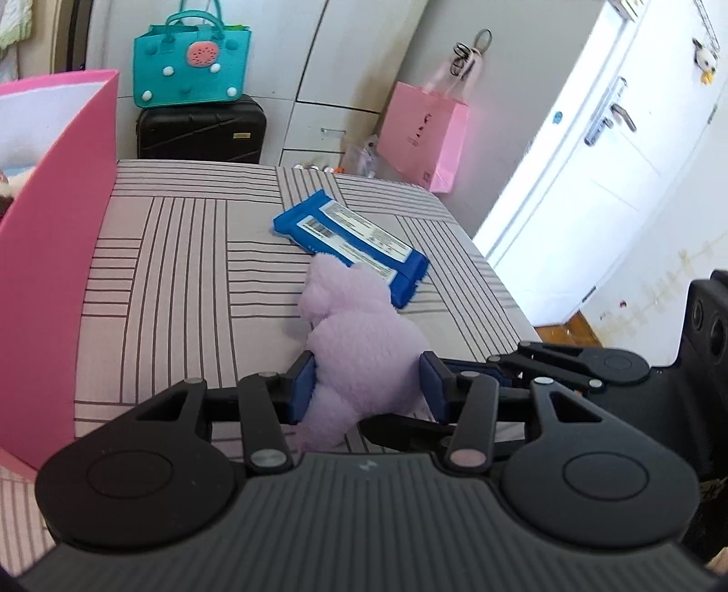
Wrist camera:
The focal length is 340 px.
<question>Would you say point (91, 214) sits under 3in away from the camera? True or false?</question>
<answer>false</answer>
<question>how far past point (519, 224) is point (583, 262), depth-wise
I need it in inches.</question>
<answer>11.3</answer>
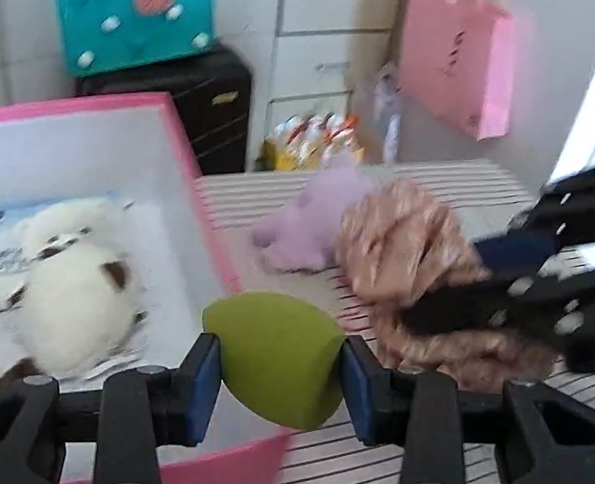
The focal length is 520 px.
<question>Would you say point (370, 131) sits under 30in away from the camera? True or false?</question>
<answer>false</answer>
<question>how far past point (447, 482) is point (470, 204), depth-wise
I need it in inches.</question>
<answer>18.0</answer>
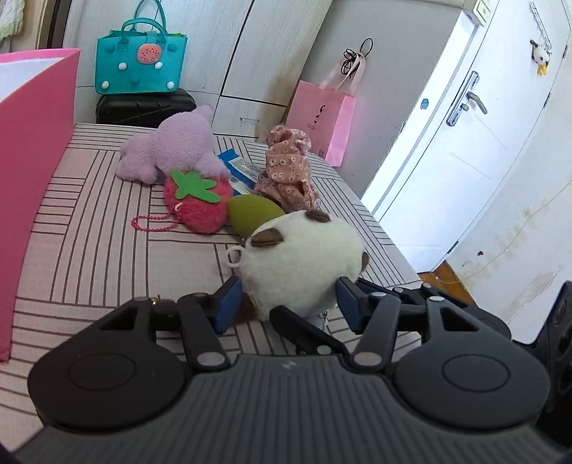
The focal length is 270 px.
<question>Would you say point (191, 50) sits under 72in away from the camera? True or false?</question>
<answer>true</answer>
